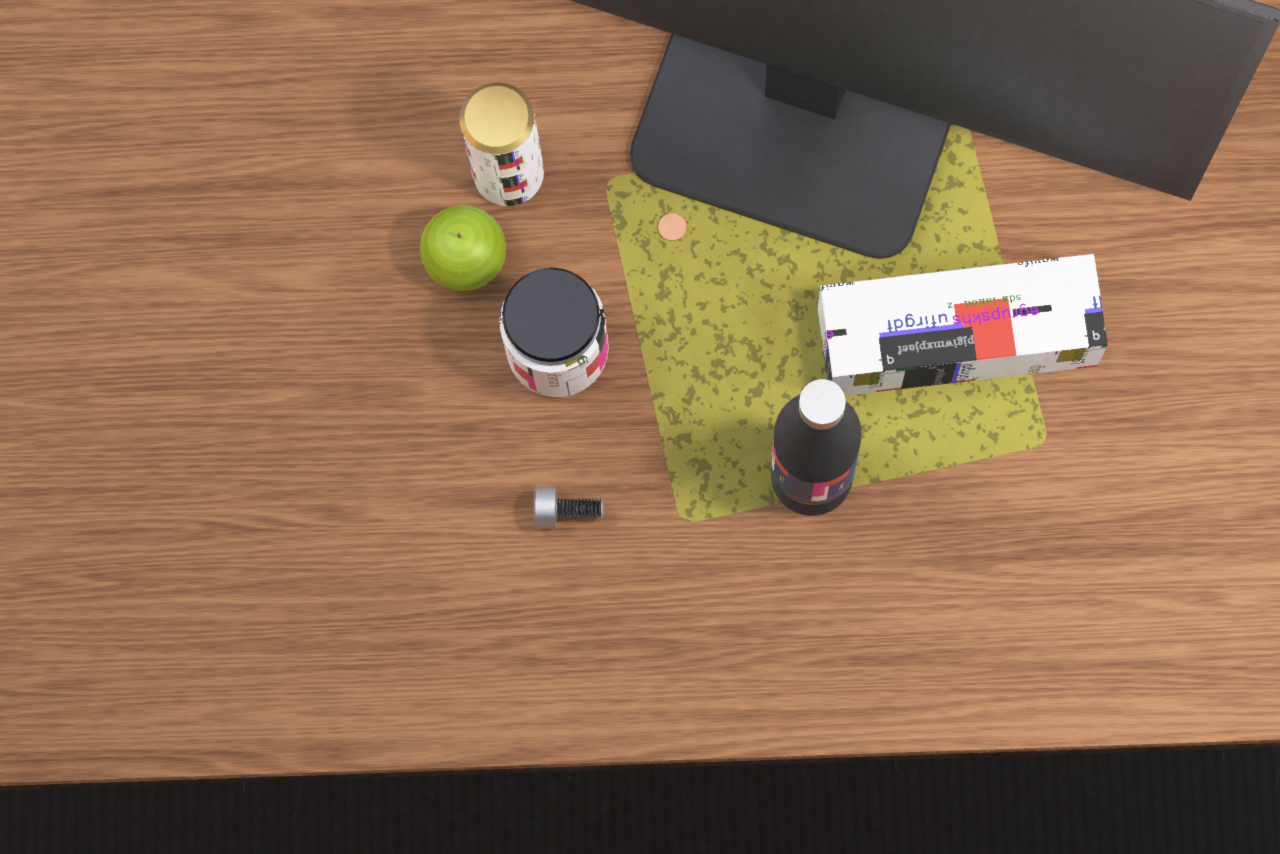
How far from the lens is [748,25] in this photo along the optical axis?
2.164m

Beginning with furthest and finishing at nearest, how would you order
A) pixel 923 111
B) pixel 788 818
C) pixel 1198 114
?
pixel 788 818
pixel 923 111
pixel 1198 114

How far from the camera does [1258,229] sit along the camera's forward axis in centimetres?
230.7

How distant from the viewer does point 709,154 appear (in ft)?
7.608

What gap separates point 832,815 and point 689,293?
0.806m

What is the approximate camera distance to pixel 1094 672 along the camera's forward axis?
2236mm

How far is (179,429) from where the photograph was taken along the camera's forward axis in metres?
2.292

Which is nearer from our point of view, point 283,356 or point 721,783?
point 283,356

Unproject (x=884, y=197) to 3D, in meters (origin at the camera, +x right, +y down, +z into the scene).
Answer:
(0.181, -0.170, 2.308)

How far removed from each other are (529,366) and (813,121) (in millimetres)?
299

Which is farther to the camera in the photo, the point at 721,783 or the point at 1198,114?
the point at 721,783

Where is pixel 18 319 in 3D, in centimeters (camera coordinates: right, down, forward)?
(-46.0, -8.0, 231.4)

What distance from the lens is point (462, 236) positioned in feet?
7.413

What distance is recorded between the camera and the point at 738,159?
2.318 m

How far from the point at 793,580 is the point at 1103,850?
2.642 feet

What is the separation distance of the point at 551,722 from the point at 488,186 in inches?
15.46

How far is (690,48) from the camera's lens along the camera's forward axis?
7.670ft
